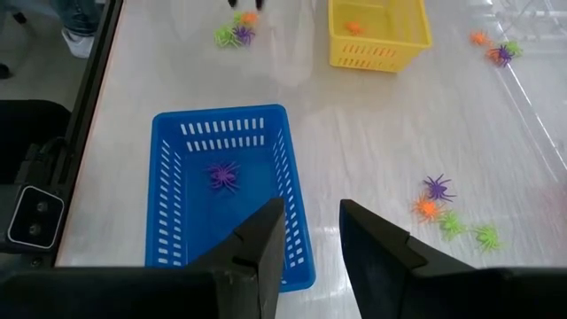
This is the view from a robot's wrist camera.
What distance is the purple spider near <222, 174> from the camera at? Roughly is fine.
28 centimetres

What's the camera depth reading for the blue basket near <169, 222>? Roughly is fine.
23 centimetres

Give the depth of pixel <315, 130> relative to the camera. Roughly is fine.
32 centimetres

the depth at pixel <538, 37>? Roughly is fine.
42 centimetres

